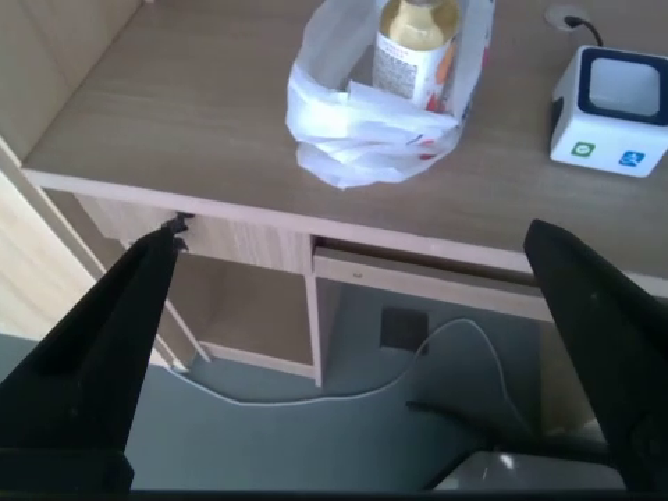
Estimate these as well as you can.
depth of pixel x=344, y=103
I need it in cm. 40.8 centimeters.
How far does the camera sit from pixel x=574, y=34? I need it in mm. The depth is 633 millimeters.
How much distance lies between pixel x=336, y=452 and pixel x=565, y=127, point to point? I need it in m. roughly 0.815 meters
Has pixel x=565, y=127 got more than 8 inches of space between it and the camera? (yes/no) yes
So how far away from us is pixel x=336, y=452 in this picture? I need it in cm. It's about 100.6 centimeters away.
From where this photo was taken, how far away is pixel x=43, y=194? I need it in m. The depth is 0.525 meters.
